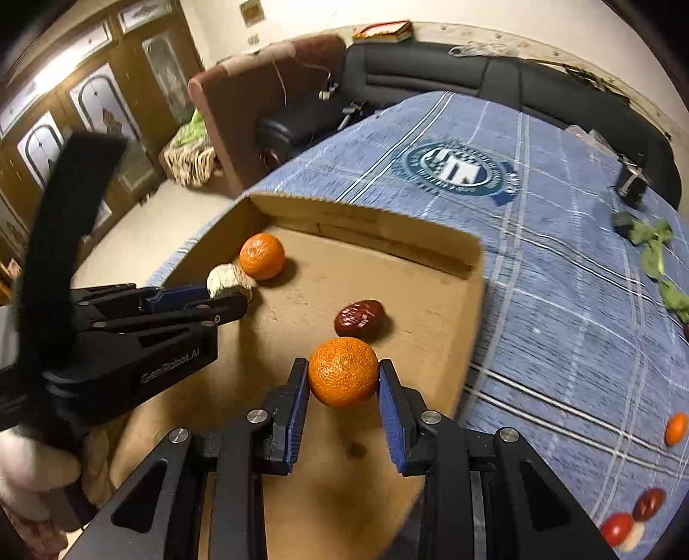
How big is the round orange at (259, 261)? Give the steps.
Actual size ≈ 3.4 cm
Opposite edges: (252, 277), (272, 235)
Apparent size = √((272 - 252)² + (277 - 235)²) = 47 px
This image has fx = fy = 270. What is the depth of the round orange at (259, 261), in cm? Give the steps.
Distance from the camera = focal length · actual size / apparent size = 270 · 3.4 / 47 = 19.5 cm
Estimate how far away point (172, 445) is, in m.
0.057
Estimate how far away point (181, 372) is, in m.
0.090
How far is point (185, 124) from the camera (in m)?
2.222
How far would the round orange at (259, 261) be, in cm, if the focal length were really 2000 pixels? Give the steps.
Distance from the camera = focal length · actual size / apparent size = 2000 · 3.4 / 47 = 144.7 cm
